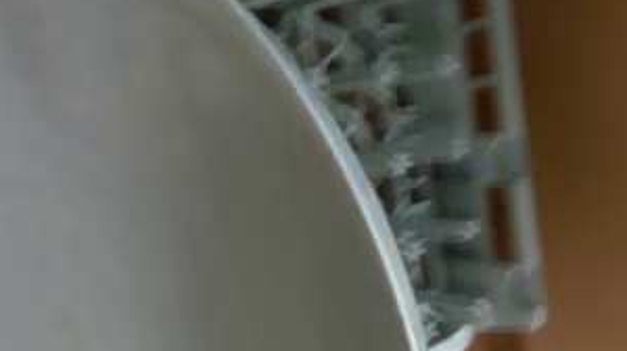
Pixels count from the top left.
Q1. Guess how far the point at [268, 80] is from the lens. Measure in cm.
A1. 9.6cm.

Q2. Please tell me the depth of the point at [262, 195] as seen from the camera. Measure in cm.
A2. 10.2cm.

Q3. Give me the depth of the point at [113, 324]. Measure in cm.
A3. 12.2cm.

Q4. Depth to the point at [341, 32], please. Measure in cm.
A4. 45.7cm.

Q5. Check whether the distance from the camera to the point at [15, 157] exceeds 30cm.
A5. No.

Q6. Find the distance between the point at [122, 314] and the camera. Measure in cm.
A6. 12.1cm.

